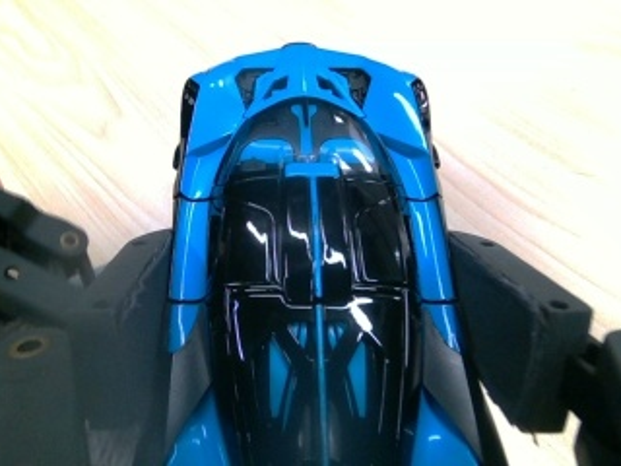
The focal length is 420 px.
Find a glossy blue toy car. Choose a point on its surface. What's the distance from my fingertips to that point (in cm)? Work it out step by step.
Where the fingertips would meet: pixel (302, 257), depth ≈ 11.2 cm
Glossy blue toy car: pixel (311, 278), depth ≈ 7.6 cm
Ahead = object depth - fingertip depth = 7.6 - 11.2 = -3.6 cm
Right of the fingertips ≈ -0.1 cm
Down from the fingertips ≈ 0.2 cm
Distance = √(ahead² + right² + down²) = √((-3.6)² + (-0.1)² + 0.2²) = 3.6 cm
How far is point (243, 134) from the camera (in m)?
0.090
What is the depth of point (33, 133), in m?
0.249
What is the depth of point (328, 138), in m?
0.088
